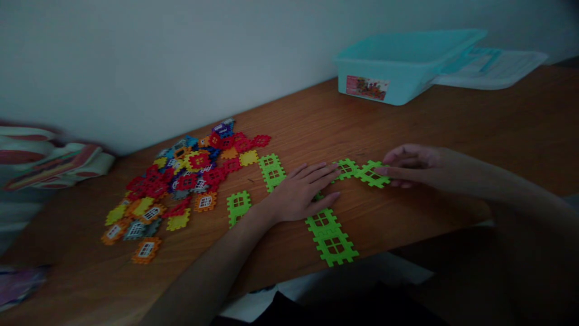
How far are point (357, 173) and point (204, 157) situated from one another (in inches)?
15.11

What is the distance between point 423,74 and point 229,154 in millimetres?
487

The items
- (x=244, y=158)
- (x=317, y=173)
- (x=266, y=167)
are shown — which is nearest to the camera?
(x=317, y=173)

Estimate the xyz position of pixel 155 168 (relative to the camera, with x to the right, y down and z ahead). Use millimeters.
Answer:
(-404, 41, 435)

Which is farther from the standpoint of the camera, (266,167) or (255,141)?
(255,141)

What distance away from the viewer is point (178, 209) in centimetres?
32.7

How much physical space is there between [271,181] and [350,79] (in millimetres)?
406

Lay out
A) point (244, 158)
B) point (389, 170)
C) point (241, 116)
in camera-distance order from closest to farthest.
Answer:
1. point (389, 170)
2. point (244, 158)
3. point (241, 116)

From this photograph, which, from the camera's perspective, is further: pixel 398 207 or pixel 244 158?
pixel 244 158

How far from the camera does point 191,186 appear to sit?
0.354 metres

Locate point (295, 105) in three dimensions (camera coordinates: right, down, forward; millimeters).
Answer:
(35, -241, 482)

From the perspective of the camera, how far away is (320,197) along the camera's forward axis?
0.853ft

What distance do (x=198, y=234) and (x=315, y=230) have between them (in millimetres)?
236

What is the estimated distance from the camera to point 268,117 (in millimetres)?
479

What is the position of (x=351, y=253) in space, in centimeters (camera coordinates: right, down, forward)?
(9.5, 17.9, 20.0)

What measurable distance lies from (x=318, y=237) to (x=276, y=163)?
8.03 inches

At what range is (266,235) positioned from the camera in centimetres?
24.2

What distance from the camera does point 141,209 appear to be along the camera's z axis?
34.7 cm

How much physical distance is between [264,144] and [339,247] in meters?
0.326

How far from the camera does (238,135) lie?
439mm

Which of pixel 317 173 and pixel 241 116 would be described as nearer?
pixel 317 173

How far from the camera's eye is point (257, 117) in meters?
0.501

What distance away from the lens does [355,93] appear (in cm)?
40.5
